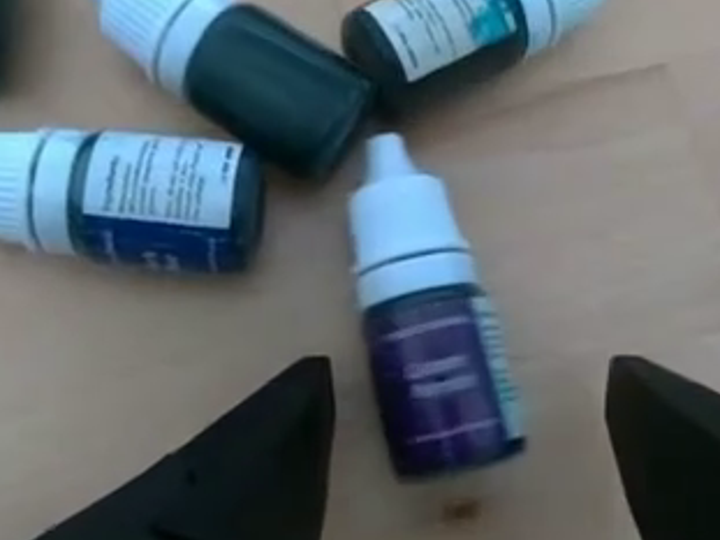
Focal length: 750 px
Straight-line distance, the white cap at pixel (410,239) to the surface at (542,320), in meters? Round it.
around 0.03 m

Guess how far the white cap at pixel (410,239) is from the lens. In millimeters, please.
around 105 mm

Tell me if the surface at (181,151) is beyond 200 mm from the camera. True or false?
false

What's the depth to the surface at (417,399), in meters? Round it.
around 0.10 m

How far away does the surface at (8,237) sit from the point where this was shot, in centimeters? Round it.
around 11 cm

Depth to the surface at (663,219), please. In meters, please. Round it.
around 0.13 m

